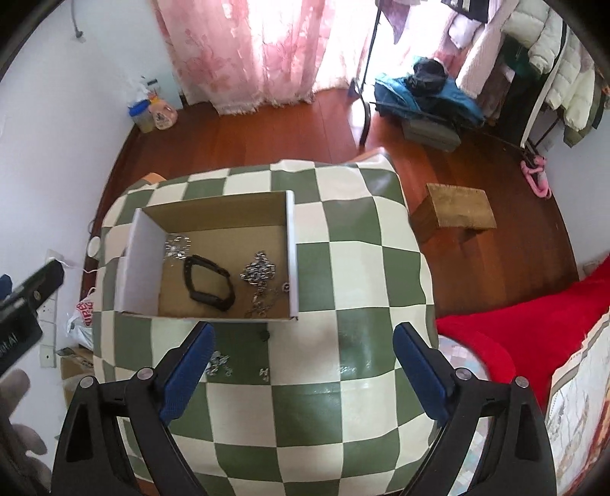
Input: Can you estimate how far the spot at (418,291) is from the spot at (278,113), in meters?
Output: 1.108 meters
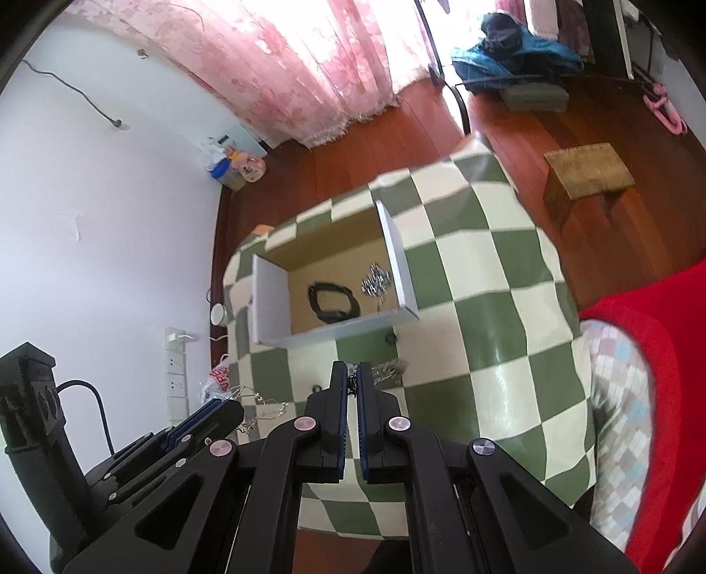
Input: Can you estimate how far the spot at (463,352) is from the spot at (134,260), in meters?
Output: 1.102 meters
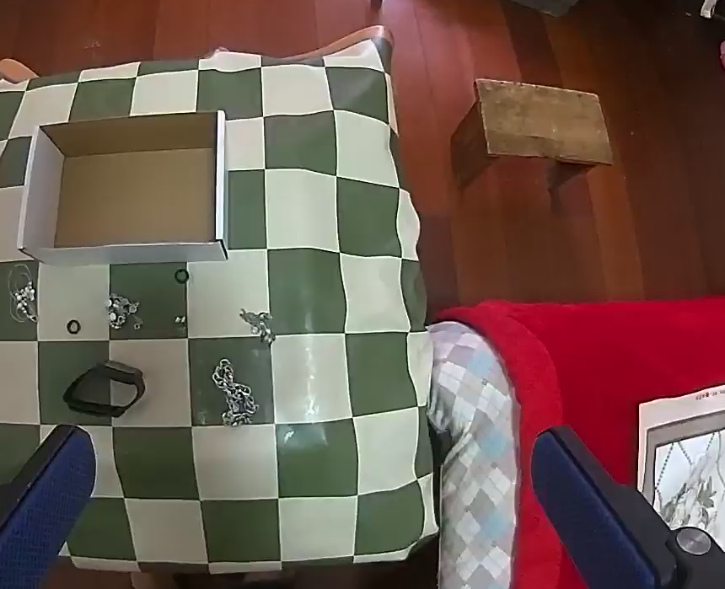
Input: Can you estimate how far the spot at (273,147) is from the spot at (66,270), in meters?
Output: 0.238 meters
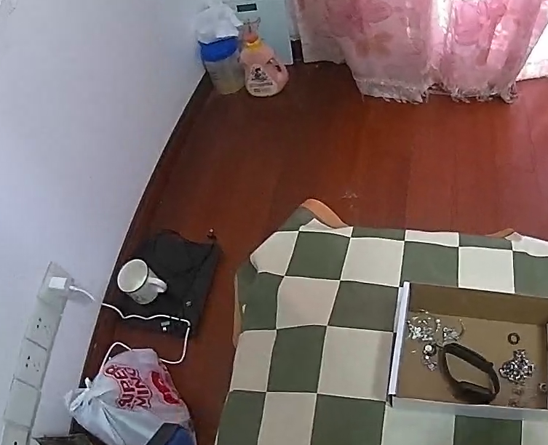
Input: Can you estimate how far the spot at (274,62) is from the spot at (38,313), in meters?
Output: 1.038 meters
